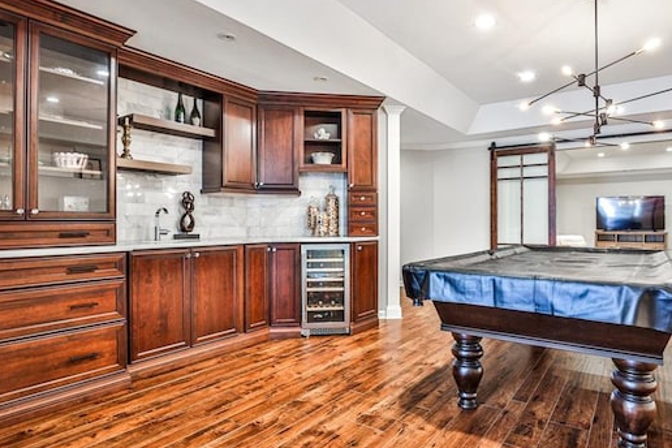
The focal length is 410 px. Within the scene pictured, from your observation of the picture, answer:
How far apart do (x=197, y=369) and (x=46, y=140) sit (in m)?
1.88

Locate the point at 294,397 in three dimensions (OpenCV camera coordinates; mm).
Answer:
(-257, 1099, 2638)

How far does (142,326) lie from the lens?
306 cm

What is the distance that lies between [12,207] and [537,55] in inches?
181

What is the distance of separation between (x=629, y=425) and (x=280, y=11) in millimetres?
3194

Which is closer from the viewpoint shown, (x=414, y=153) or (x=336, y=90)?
(x=336, y=90)

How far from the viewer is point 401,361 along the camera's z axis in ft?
10.9

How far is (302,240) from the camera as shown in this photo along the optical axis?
403cm

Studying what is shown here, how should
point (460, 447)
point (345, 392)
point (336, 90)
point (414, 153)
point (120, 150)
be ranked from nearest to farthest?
point (460, 447) → point (345, 392) → point (120, 150) → point (336, 90) → point (414, 153)

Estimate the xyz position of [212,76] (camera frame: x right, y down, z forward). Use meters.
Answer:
(-1.12, -1.35, 3.81)

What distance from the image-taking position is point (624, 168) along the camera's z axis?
876 cm

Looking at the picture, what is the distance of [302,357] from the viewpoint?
136 inches

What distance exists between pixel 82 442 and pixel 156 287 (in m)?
1.17

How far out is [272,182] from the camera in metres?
4.29

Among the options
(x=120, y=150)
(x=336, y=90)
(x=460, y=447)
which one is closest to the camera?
(x=460, y=447)

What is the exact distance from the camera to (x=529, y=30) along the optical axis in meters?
3.62

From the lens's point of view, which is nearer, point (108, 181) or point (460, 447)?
point (460, 447)

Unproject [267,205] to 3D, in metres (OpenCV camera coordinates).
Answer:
(-0.75, -0.21, 4.58)

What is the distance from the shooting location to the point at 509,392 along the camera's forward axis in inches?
105

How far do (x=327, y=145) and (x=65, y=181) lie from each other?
8.53ft

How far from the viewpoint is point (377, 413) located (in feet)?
7.89

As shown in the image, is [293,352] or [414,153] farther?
[414,153]

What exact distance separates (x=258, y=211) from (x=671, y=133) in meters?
5.56
